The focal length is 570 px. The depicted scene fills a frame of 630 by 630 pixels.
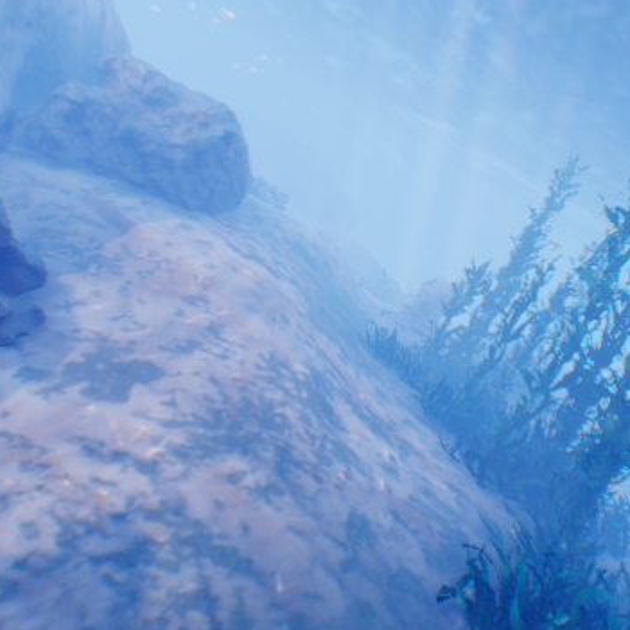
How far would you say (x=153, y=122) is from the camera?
14088 millimetres

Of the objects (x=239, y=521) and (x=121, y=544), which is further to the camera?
(x=239, y=521)

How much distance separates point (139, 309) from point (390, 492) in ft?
15.3

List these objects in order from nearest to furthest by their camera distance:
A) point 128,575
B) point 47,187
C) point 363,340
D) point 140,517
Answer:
point 128,575
point 140,517
point 47,187
point 363,340

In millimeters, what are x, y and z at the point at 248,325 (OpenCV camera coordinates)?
(-1028, 110, 9654)

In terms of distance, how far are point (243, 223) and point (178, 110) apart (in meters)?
3.54

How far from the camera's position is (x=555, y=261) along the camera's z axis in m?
75.5

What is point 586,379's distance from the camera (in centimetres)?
1125

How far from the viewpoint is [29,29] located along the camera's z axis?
1418 centimetres

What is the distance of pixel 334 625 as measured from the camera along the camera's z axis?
5.49 meters

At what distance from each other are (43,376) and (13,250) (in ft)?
7.86

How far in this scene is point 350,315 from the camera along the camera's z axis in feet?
58.3

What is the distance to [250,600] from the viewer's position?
5.46m

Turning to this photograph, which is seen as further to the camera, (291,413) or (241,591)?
(291,413)

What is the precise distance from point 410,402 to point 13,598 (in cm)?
914

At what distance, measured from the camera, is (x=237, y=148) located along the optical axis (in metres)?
15.2

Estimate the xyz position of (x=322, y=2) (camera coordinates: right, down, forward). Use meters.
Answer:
(0.47, -18.32, 31.77)

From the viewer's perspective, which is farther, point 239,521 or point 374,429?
point 374,429

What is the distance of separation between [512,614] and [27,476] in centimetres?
485

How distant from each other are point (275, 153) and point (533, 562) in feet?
153

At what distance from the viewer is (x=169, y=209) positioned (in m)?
13.2

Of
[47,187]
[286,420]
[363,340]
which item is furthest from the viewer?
[363,340]

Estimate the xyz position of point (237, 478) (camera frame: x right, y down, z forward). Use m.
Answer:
(-0.80, 1.75, 6.76)
